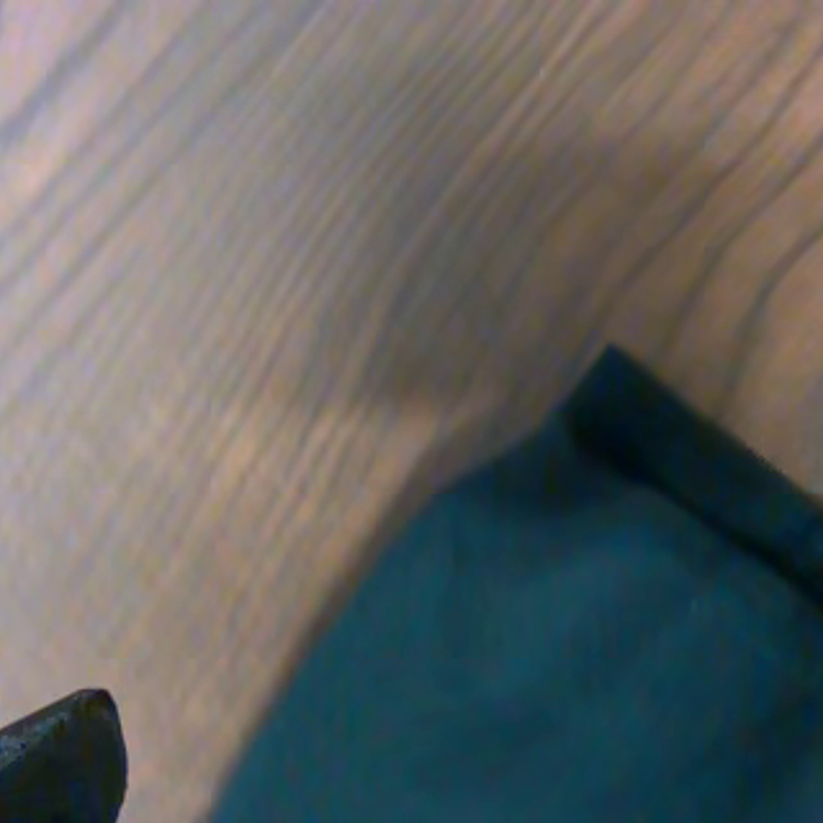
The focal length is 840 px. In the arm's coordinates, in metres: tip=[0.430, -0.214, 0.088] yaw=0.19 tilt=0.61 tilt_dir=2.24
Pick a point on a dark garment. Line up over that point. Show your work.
Dark garment: pixel (618, 711)
Going straight down, the gripper lands at: (669, 660)
Error right in the image ≈ -0.012 m
Error up in the image ≈ -0.012 m
Image right, in the arm's axes = (cos(yaw), sin(yaw)) = (cos(0.19), sin(0.19)) = (0.982, 0.189)
Image up, in the arm's axes = (-sin(yaw), cos(yaw)) = (-0.189, 0.982)
Move = error right × image right + error up × image up = -0.012 × (0.982, 0.189) + (-0.012) × (-0.189, 0.982) = (-0.010, -0.014) m
New position = tip + move = (0.430, -0.214) + (-0.010, -0.014) = (0.420, -0.228) m
Distance to move = √((-0.010)² + (-0.014)²) = 0.017 m
Lined up already (within 0.02 m)? 0.017 < 0.02, so yes
